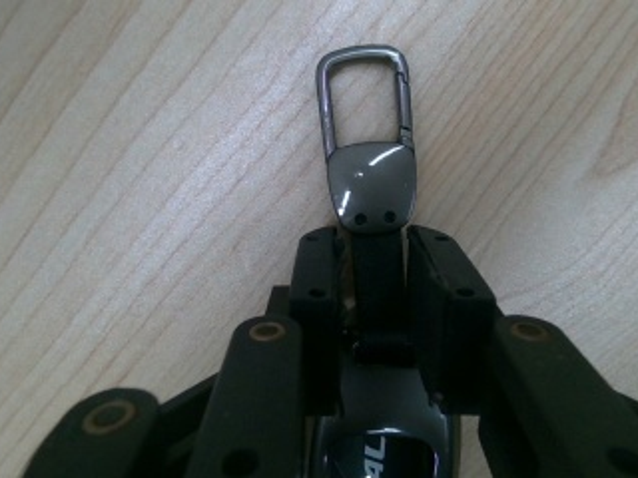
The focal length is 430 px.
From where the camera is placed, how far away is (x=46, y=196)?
0.11 m

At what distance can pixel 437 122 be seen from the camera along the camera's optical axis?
10.4 cm

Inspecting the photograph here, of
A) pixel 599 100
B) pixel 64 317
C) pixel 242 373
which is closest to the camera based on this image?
pixel 242 373

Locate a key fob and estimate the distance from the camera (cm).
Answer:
(365,150), 8.6 cm

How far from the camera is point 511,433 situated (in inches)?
2.52

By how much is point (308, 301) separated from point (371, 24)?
0.07 metres

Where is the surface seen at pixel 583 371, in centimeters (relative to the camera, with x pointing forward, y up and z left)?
(6.0, -1.9, -3.8)

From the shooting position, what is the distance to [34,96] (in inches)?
4.25

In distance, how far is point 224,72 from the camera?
10.4 cm

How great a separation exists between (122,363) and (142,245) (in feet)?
0.12

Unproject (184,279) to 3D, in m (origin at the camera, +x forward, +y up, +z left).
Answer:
(0.117, -0.011, 0.036)

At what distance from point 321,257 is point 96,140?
69 millimetres

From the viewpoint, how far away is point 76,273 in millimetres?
118

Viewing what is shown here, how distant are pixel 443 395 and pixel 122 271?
8.7 centimetres

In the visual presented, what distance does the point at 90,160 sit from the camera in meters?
0.11

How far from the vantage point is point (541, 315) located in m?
0.11

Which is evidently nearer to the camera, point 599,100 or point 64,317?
point 599,100
